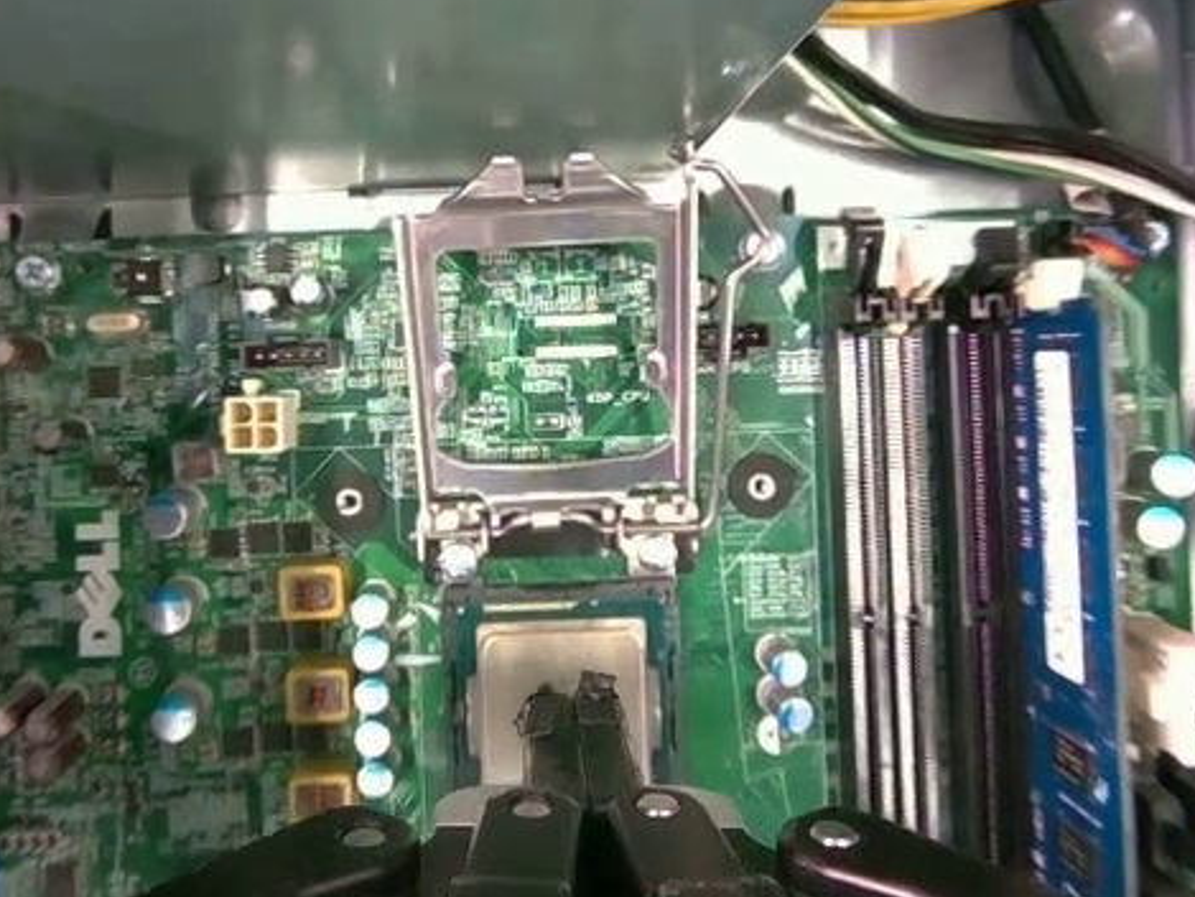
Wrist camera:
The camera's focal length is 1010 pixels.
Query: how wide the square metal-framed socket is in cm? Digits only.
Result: 4.8
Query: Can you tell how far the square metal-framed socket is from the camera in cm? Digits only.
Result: 18.1
